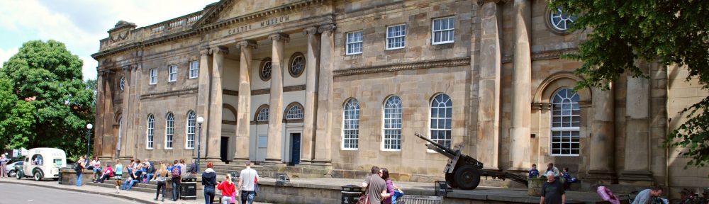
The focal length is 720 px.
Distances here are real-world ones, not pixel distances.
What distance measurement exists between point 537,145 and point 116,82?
33620 millimetres

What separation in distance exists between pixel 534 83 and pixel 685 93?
5.41 meters

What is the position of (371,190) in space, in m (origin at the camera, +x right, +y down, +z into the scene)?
(0.35, 1.84, 14.90)

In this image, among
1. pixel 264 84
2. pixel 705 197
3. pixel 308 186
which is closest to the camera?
pixel 705 197

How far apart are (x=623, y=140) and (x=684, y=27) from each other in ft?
29.1

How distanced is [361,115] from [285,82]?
29.9 feet

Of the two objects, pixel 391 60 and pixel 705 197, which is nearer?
pixel 705 197

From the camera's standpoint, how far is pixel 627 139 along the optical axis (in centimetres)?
2253

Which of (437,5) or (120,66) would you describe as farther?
(120,66)

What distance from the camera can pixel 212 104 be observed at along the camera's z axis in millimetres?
39531

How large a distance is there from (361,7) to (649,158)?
14365 millimetres

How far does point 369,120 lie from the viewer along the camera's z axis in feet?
102

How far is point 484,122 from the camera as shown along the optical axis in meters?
26.6

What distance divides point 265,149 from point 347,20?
11.1m

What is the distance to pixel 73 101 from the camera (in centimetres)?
5350

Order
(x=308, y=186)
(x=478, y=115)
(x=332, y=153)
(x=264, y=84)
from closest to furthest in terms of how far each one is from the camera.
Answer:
(x=308, y=186) < (x=478, y=115) < (x=332, y=153) < (x=264, y=84)

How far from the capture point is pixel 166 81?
1753 inches

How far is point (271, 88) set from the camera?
35.4m

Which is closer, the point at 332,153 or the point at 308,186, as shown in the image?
the point at 308,186

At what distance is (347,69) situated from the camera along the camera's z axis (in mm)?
32250

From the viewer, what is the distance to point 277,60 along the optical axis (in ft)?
115

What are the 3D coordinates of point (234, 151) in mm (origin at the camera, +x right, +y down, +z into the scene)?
(-7138, 2969, 42469)

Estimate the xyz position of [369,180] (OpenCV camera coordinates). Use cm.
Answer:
(32, 166, 1501)
